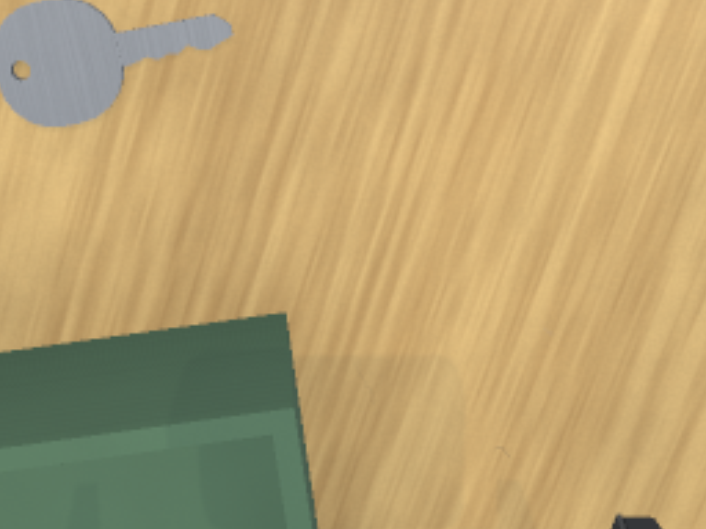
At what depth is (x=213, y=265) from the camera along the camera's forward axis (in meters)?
0.218

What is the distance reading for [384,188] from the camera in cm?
21.7

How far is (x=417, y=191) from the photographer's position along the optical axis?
217 millimetres

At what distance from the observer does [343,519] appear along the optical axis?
0.238 meters

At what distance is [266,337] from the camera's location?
0.209 metres

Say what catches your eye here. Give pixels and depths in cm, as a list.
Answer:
- key [81, 56]: 20.0 cm

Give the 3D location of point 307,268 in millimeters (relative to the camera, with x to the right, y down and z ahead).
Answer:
(-10, 1, 220)

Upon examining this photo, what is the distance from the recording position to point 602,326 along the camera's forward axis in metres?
0.230

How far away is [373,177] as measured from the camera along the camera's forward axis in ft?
0.708

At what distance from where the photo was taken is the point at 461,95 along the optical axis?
21.2cm
